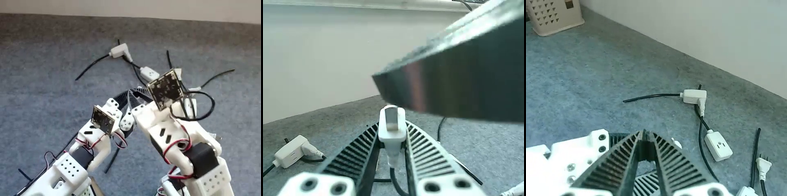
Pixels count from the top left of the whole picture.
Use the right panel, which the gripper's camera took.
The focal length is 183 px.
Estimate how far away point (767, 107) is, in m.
0.416
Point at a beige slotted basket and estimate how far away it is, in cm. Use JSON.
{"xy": [554, 14], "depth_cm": 52.7}
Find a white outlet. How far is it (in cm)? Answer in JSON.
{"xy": [693, 96], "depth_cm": 38.8}
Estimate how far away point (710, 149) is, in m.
0.333
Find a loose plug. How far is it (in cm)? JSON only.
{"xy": [763, 165], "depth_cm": 31.5}
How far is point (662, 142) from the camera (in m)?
0.109
